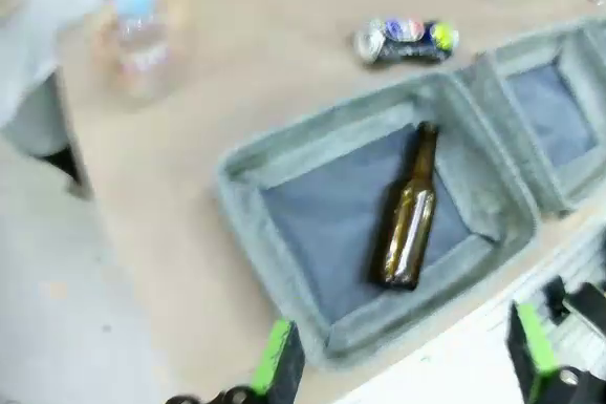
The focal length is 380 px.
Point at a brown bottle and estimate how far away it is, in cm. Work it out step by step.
Location: (406, 228)
Edges: (391, 200), (433, 210)
Size in pixels = √((433 − 391)² + (210 − 200)²) = 43 px
True size ≈ 4.5 cm
Depth = focal length × true size ÷ size in pixels = 380 × 4.5 ÷ 43 = 39.8 cm
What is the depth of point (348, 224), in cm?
41.4
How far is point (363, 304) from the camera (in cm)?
39.8
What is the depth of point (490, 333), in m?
0.59
